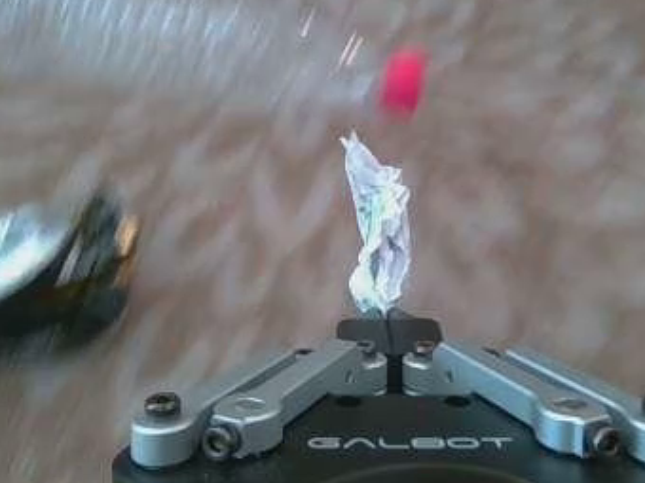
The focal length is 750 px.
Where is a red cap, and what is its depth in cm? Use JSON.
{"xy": [401, 97], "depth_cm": 37.5}
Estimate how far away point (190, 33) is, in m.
0.37
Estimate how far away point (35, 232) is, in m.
0.27
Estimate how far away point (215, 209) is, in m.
0.35
